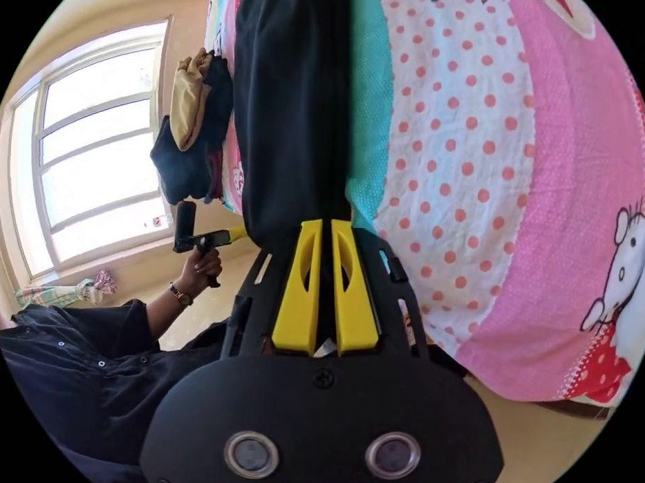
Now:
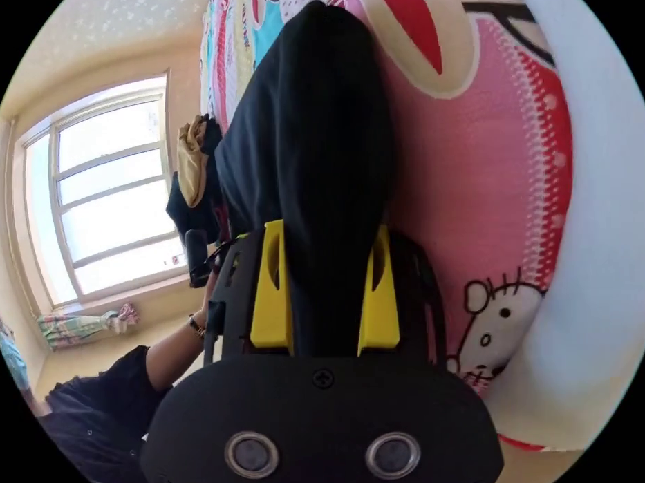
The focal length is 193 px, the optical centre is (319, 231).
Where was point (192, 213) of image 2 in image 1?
[182, 160]
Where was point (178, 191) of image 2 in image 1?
[167, 134]
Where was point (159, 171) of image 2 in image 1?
[146, 123]
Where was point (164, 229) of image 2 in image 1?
[147, 189]
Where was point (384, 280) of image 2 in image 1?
moved
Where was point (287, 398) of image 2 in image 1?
on the gripper
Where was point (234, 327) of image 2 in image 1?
on the gripper
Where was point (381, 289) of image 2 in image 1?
moved
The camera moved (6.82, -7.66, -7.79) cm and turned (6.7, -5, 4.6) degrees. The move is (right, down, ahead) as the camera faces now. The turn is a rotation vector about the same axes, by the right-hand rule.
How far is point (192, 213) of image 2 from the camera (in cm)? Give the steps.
Same point in image 1: (182, 160)
Lens distortion: too large to triangulate
Depth by eye ≈ 67.5 cm
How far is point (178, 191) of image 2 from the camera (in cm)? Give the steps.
Same point in image 1: (167, 134)
Lens distortion: too large to triangulate
Depth by eye ≈ 65.3 cm
